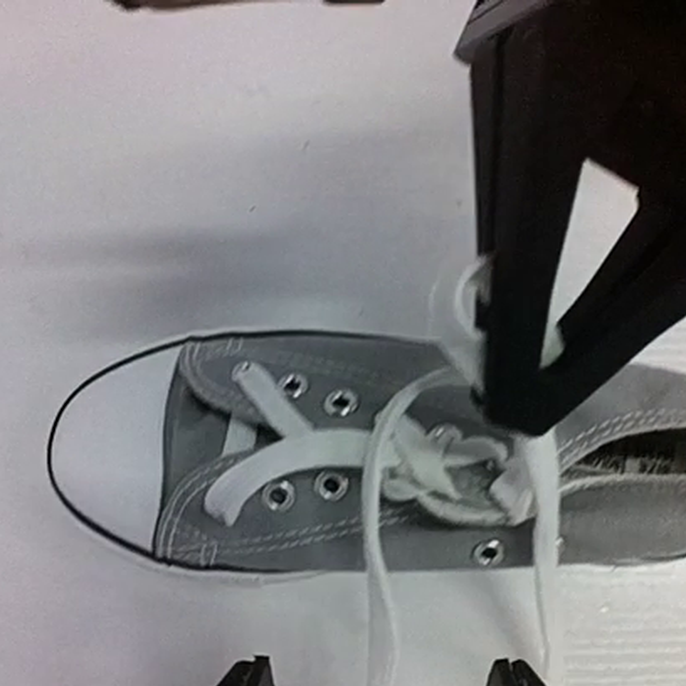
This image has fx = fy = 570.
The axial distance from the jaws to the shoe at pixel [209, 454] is 8.2 cm.
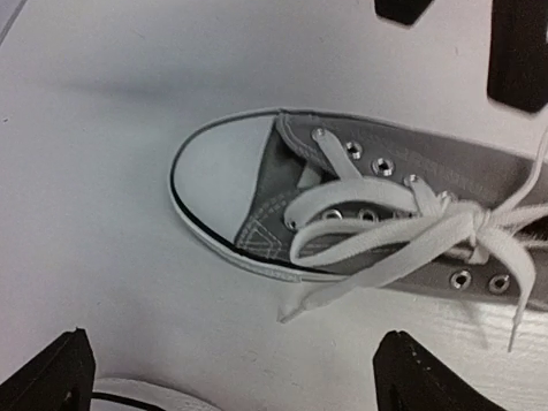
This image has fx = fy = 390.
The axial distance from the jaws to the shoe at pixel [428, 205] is 5.1 cm.
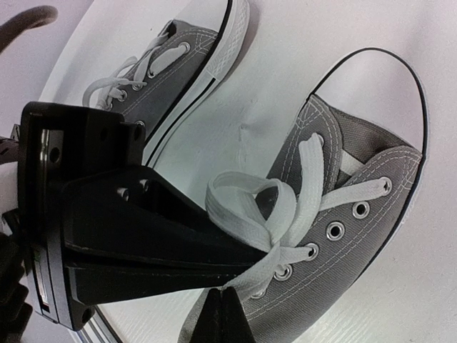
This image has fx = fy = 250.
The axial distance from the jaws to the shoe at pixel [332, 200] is 2.8 cm.
